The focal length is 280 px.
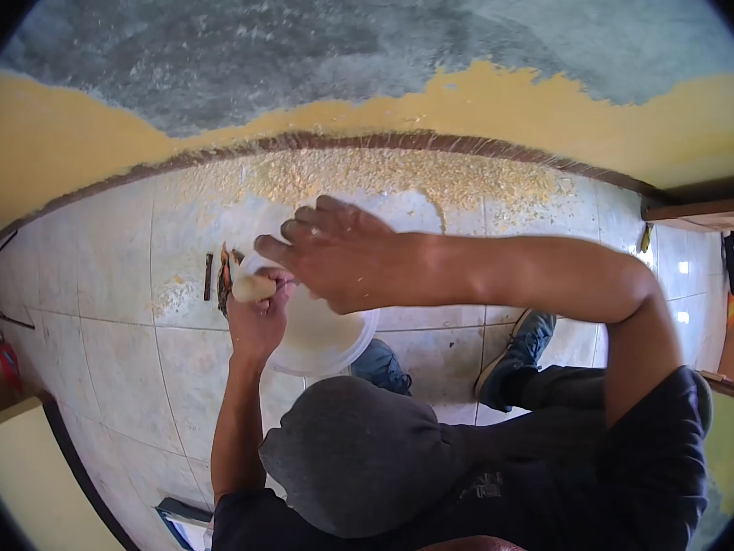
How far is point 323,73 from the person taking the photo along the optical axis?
29.0cm

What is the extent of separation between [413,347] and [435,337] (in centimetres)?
4.9

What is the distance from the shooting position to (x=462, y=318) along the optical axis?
22.67 inches

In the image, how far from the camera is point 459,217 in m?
0.566

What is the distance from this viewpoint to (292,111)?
385 mm

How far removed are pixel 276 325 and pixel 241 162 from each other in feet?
1.365

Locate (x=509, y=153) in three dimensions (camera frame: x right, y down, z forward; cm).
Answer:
(31.2, -26.9, 52.3)

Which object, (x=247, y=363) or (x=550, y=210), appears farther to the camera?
(x=550, y=210)

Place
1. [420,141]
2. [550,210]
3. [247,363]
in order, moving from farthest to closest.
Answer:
[550,210]
[420,141]
[247,363]

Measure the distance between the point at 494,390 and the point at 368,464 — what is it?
0.476 m

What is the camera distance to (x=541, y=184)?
0.567 m

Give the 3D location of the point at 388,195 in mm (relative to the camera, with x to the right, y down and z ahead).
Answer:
(43, -163, 559)

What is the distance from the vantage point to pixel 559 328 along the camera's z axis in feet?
1.943

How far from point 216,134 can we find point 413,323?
0.539 meters

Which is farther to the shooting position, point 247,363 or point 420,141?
point 420,141

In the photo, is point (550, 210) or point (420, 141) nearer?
point (420, 141)

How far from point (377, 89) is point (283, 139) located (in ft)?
0.767

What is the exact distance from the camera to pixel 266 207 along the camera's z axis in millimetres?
552

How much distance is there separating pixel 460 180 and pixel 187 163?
1.997ft

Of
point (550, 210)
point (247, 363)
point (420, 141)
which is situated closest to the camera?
point (247, 363)

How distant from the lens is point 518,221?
571 mm

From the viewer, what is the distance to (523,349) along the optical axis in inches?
19.95

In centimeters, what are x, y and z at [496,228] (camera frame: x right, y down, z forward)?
(28.3, -10.4, 57.0)
